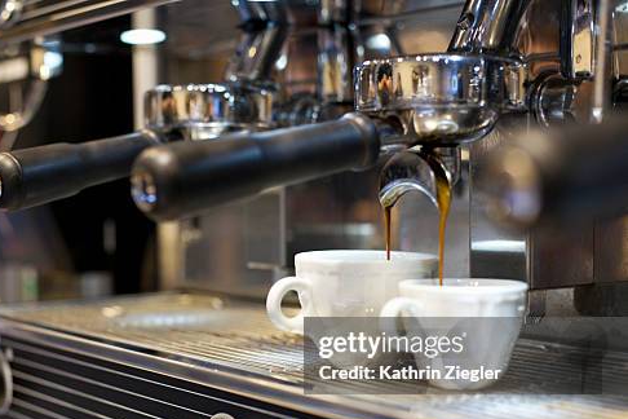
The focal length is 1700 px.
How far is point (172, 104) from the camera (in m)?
0.94
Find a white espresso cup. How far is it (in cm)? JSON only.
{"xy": [344, 283], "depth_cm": 85.7}
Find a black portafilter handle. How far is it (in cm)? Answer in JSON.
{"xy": [247, 163], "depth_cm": 73.4}
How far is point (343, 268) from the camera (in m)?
0.86
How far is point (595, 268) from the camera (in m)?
0.91
